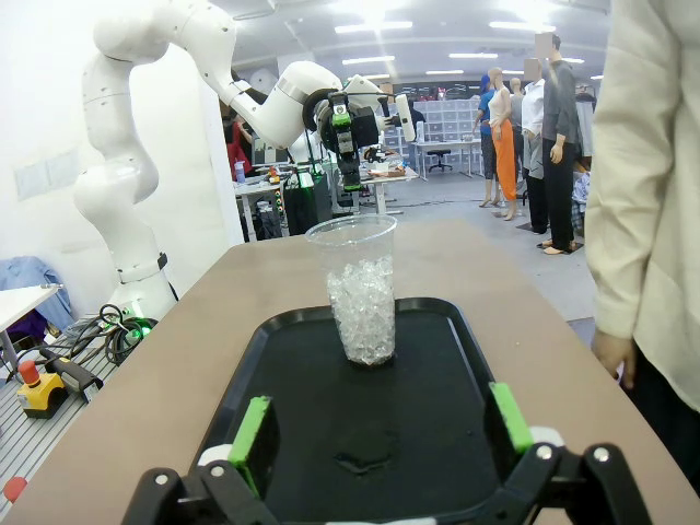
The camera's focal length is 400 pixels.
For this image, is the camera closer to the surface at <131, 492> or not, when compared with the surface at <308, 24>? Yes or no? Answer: Yes.
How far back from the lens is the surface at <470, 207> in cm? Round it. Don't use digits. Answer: Four hundred fifty-seven centimetres.
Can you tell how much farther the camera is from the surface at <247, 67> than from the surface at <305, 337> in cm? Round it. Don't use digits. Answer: Four hundred seventy-nine centimetres.
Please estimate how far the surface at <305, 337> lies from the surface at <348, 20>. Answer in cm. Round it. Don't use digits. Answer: Four hundred sixty-five centimetres.
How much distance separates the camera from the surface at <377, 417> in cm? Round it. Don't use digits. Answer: Thirty-three centimetres.
